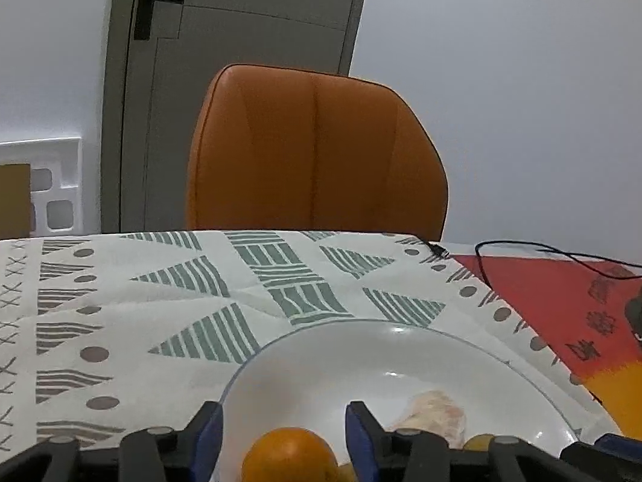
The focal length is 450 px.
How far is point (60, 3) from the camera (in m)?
1.093
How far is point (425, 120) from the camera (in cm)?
124.2
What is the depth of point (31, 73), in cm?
119.0
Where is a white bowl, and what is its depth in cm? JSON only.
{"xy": [301, 380], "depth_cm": 25.4}
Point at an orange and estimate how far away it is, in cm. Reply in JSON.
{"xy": [288, 478], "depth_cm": 16.5}
